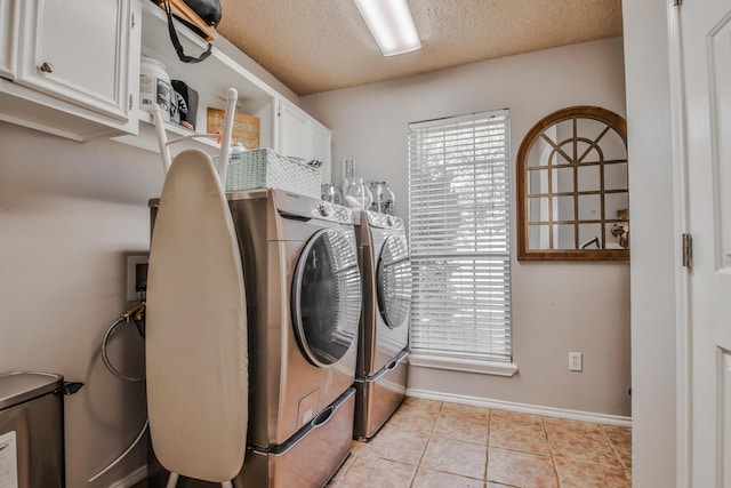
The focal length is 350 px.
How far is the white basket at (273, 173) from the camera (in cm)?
138.8
